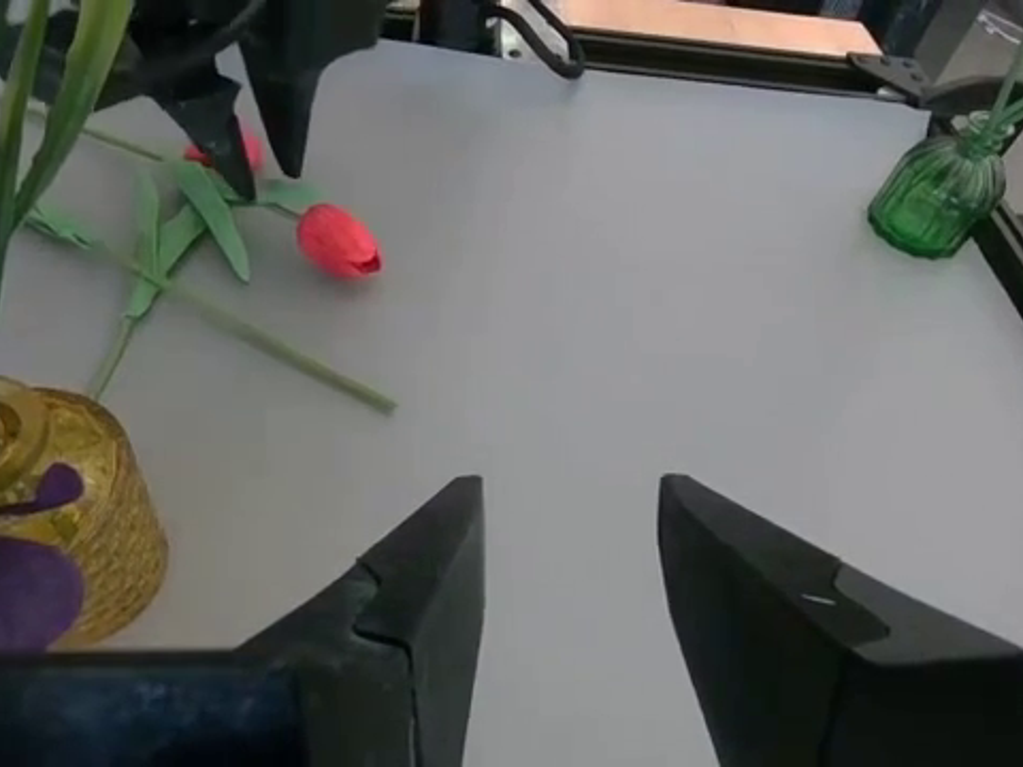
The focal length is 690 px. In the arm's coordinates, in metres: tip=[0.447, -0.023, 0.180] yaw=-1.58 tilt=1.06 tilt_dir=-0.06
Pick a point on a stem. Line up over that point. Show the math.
Stem: pixel (280, 350)
Spot straight below the gripper: (492, 763)
Offset right in the image ≈ -0.109 m
Offset up in the image ≈ 0.177 m
Image right, in the arm's axes = (cos(yaw), sin(yaw)) = (cos(-1.58), sin(-1.58)) = (-0.009, -1.000)
Image up, in the arm's axes = (-sin(yaw), cos(yaw)) = (1.000, -0.009)
Move = offset right × image right + offset up × image up = -0.109 × (-0.009, -1.000) + 0.177 × (1.000, -0.009) = (0.178, 0.107) m
New position = tip + move = (0.447, -0.023) + (0.178, 0.107) = (0.625, 0.084) m
Length of the move = √(0.178² + 0.107²) = 0.208 m
Lined up before moving (within 0.02 m)? 0.208 ≥ 0.02, so no
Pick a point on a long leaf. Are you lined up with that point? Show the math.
Long leaf: pixel (195, 182)
Spot straight below the gripper: (492, 763)
Offset right in the image ≈ -0.174 m
Offset up in the image ≈ 0.277 m
Image right, in the arm's axes = (cos(yaw), sin(yaw)) = (cos(-1.58), sin(-1.58)) = (-0.009, -1.000)
Image up, in the arm's axes = (-sin(yaw), cos(yaw)) = (1.000, -0.009)
Move = offset right × image right + offset up × image up = -0.174 × (-0.009, -1.000) + 0.277 × (1.000, -0.009) = (0.279, 0.172) m
New position = tip + move = (0.447, -0.023) + (0.279, 0.172) = (0.726, 0.149) m
Length of the move = √(0.279² + 0.172²) = 0.328 m
Lined up (within 0.02 m)? 0.328 ≥ 0.02, so no
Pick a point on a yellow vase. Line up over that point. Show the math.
Yellow vase: pixel (52, 427)
Spot straight below the gripper: (492, 763)
Offset right in the image ≈ -0.143 m
Offset up in the image ≈ 0.069 m
Image right, in the arm's axes = (cos(yaw), sin(yaw)) = (cos(-1.58), sin(-1.58)) = (-0.009, -1.000)
Image up, in the arm's axes = (-sin(yaw), cos(yaw)) = (1.000, -0.009)
Move = offset right × image right + offset up × image up = -0.143 × (-0.009, -1.000) + 0.069 × (1.000, -0.009) = (0.070, 0.142) m
New position = tip + move = (0.447, -0.023) + (0.070, 0.142) = (0.517, 0.119) m
Length of the move = √(0.070² + 0.142²) = 0.158 m
Lined up before moving (within 0.02 m)? 0.158 ≥ 0.02, so no
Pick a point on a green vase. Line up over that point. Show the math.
Green vase: pixel (943, 190)
Spot straight below the gripper: (492, 763)
Offset right in the image ≈ 0.272 m
Offset up in the image ≈ 0.311 m
Image right, in the arm's axes = (cos(yaw), sin(yaw)) = (cos(-1.58), sin(-1.58)) = (-0.009, -1.000)
Image up, in the arm's axes = (-sin(yaw), cos(yaw)) = (1.000, -0.009)
Move = offset right × image right + offset up × image up = 0.272 × (-0.009, -1.000) + 0.311 × (1.000, -0.009) = (0.309, -0.275) m
New position = tip + move = (0.447, -0.023) + (0.309, -0.275) = (0.756, -0.298) m
Length of the move = √(0.309² + (-0.275)²) = 0.414 m
Lined up before moving (within 0.02 m)? 0.414 ≥ 0.02, so no
